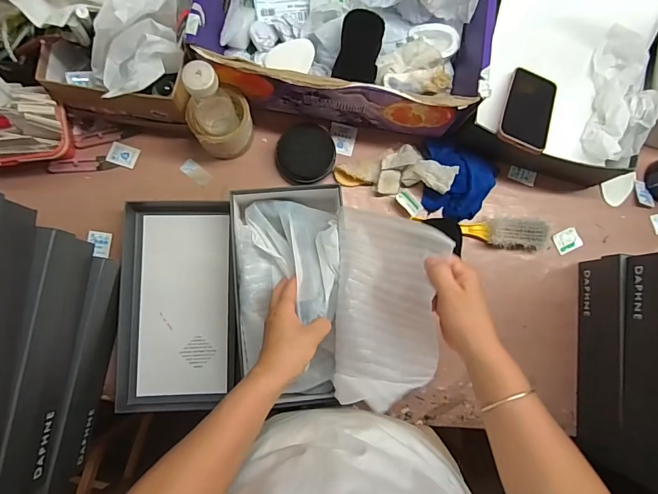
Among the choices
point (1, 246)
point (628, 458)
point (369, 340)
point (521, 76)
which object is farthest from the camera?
point (521, 76)

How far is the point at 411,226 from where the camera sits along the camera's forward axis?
50.7cm

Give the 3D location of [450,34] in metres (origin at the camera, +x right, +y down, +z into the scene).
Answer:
(0.184, -0.324, 0.621)

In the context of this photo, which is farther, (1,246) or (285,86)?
(285,86)

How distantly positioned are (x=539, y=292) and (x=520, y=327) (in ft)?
0.22

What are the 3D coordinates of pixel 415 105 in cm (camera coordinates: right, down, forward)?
(12.0, -19.7, 56.9)

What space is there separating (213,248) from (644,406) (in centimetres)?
62.5

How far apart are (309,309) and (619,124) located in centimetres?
54.1

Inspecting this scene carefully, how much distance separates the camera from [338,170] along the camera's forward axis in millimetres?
654

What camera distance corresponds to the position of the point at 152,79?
1.804ft

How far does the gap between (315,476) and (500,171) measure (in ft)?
1.83

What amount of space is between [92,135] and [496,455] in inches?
27.86

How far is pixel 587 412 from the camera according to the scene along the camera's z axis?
0.63 metres

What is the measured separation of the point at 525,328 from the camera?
66.4 cm

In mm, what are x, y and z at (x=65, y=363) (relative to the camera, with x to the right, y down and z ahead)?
(-323, 142, 501)

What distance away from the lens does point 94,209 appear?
2.072ft

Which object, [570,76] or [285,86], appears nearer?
[285,86]

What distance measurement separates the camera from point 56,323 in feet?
1.54

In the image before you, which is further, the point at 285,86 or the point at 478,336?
the point at 285,86

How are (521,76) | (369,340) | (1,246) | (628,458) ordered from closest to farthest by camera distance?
(1,246) < (369,340) < (628,458) < (521,76)

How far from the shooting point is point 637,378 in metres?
0.54

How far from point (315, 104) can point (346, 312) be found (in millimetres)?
319

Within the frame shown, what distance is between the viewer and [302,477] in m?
0.35
